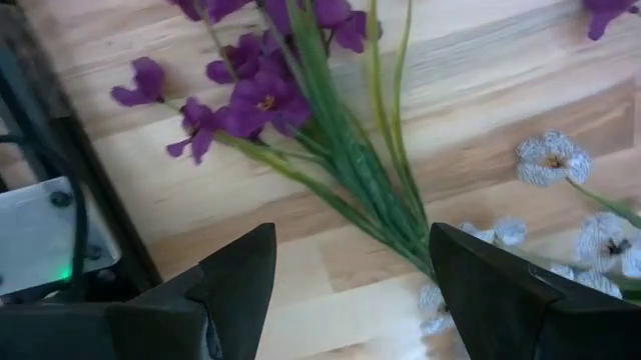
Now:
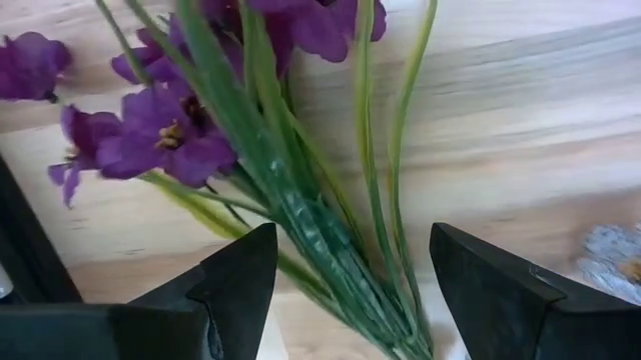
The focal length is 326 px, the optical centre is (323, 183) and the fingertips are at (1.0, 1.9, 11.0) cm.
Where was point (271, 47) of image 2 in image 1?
[323, 48]
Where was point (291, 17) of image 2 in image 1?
[333, 28]
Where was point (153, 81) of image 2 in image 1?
[245, 76]
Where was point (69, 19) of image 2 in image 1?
[164, 46]
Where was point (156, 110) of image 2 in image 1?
[255, 91]
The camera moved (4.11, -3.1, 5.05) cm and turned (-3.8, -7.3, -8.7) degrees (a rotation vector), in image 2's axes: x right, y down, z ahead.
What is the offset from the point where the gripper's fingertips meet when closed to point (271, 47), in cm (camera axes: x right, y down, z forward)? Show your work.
Same point in image 1: (323, 48)
Lens distortion: small
Corrected for the turn = (323, 48) rotated by (3.8, 7.3, 8.7) degrees = (388, 25)
Parallax in x = 388 - 271 = 117 px
Pixels from centre = 388 - 323 = 65 px
Depth = (focal length * move right - pixels from centre * move ahead) / parallax = (326 * 4.11 - 65 * 5.05) / 117 = (1339.86 - 328.25) / 117 = 1011.61 / 117 = 8.6 cm
Right of the camera = (x - centre x) * depth / focal length = (271 - 323) * 8.6 / 326 = -1.4 cm
Down from the camera = (y - centre y) * depth / focal length = (47 - 183) * 8.6 / 326 = -3.6 cm
From the fingertips = (right, down, depth) - fingertips = (-1.4, -3.6, 8.6) - (1.0, 1.9, 11.0) = (-2.4, -5.5, -2.4) cm
Would the fingertips close on that exact spot? no
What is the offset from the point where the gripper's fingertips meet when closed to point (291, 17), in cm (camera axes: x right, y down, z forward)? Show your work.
Same point in image 1: (333, 28)
Lens distortion: small
Corrected for the turn = (333, 28) rotated by (3.8, 7.3, 8.7) degrees = (402, 4)
Parallax in x = 402 - 291 = 111 px
Pixels from centre = 402 - 323 = 79 px
Depth = (focal length * move right - pixels from centre * move ahead) / parallax = (326 * 4.11 - 79 * 5.05) / 111 = (1339.86 - 398.95) / 111 = 940.91 / 111 = 8.5 cm
Right of the camera = (x - centre x) * depth / focal length = (291 - 323) * 8.5 / 326 = -0.8 cm
Down from the camera = (y - centre y) * depth / focal length = (17 - 183) * 8.5 / 326 = -4.3 cm
From the fingertips = (right, down, depth) - fingertips = (-0.8, -4.3, 8.5) - (1.0, 1.9, 11.0) = (-1.8, -6.2, -2.5) cm
Would the fingertips close on that exact spot? no
